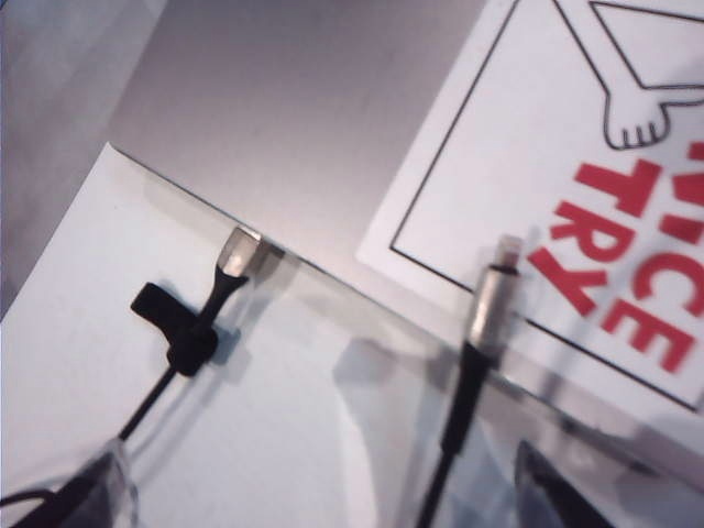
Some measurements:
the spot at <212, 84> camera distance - 0.178 m
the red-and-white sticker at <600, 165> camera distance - 0.114 m
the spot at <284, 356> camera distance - 0.162 m
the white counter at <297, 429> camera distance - 0.153 m
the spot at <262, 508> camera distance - 0.153 m
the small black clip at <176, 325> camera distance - 0.184 m
